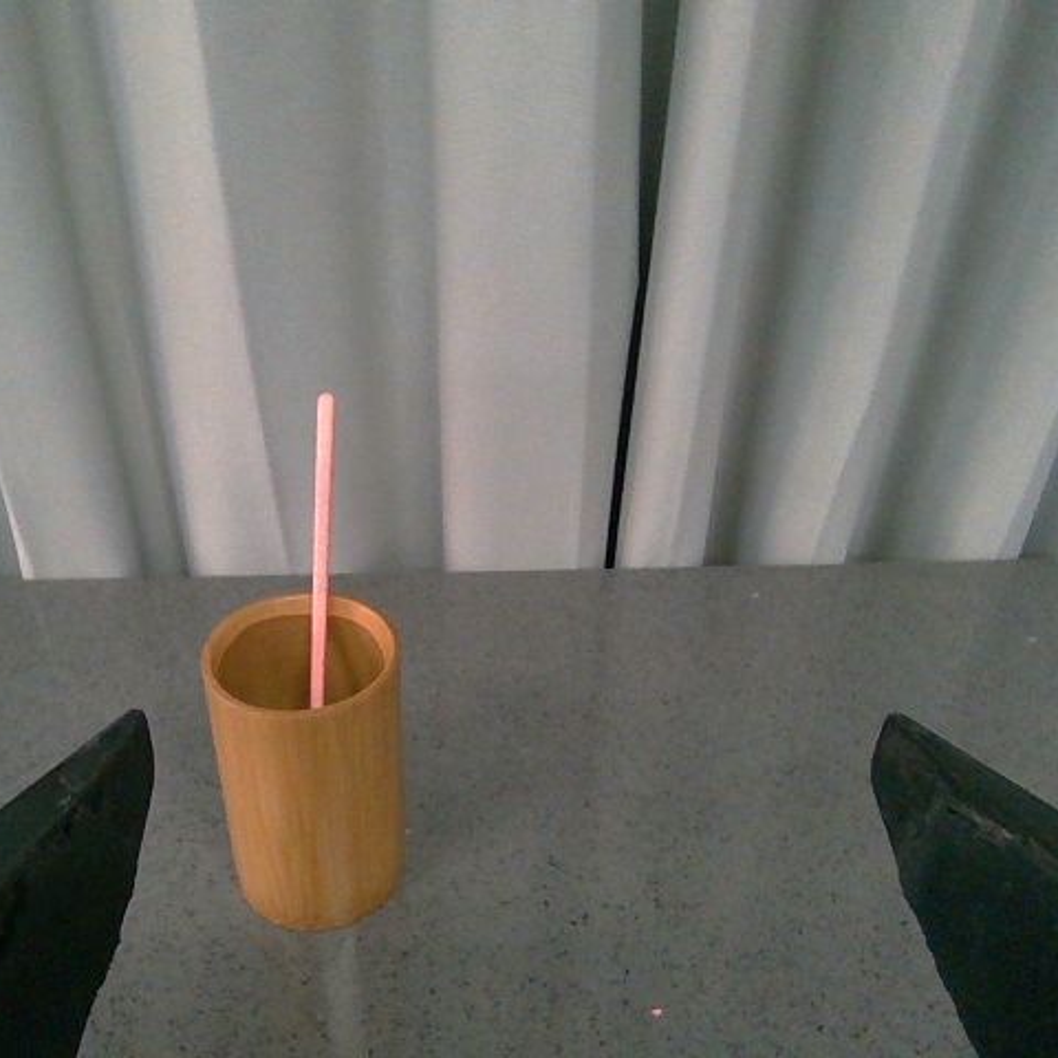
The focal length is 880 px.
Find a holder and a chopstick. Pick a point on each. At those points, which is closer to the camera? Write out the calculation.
Holder: pixel (309, 805), depth ≈ 35.2 cm
Chopstick: pixel (322, 554), depth ≈ 39.4 cm
Compare the depths: 35.2 < 39.4
Closer to the camera: holder
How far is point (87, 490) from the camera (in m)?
0.630
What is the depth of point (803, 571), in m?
0.660
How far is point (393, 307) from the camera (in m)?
0.592
